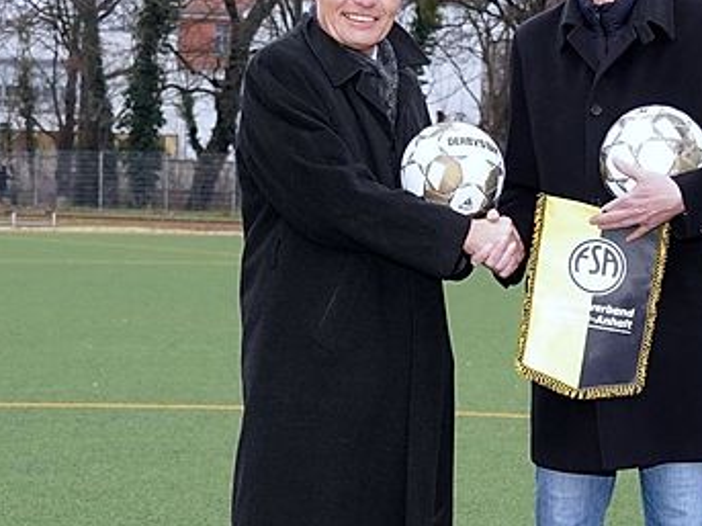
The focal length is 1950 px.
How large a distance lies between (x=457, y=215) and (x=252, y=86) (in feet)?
1.89

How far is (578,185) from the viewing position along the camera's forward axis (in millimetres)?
4417

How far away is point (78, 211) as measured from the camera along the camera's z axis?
50.5 metres

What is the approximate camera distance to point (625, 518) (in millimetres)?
7840

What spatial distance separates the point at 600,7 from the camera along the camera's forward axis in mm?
4430

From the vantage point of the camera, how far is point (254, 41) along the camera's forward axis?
6075 centimetres

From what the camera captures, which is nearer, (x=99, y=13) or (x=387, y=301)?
(x=387, y=301)

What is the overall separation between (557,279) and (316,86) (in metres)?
0.67

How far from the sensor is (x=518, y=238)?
4239 mm

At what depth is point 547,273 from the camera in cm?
429

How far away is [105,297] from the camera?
20.0 m

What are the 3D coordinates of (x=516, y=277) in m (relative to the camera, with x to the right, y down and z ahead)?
(0.36, 0.03, 4.25)

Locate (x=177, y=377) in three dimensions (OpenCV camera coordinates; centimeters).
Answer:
(-111, 74, 1265)

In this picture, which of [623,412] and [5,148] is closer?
[623,412]

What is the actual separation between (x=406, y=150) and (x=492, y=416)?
21.7 ft

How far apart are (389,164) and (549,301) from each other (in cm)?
50

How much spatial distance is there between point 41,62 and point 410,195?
192ft

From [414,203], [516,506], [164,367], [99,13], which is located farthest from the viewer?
[99,13]

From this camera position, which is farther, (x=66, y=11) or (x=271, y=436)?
(x=66, y=11)

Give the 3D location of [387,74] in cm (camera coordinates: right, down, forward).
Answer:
(9, -43, 448)

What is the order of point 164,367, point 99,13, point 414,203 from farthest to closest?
point 99,13, point 164,367, point 414,203

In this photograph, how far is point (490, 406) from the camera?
11376 millimetres

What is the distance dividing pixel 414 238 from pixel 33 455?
5.52 m
